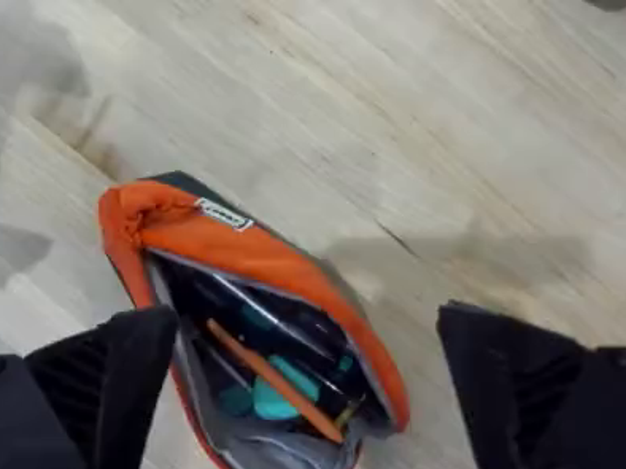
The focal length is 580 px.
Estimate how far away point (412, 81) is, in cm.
38.6
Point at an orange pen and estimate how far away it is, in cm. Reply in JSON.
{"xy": [321, 422], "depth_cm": 36.0}
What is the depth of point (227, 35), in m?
0.394
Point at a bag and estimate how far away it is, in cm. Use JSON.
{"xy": [289, 387], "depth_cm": 36.2}
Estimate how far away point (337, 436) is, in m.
0.361
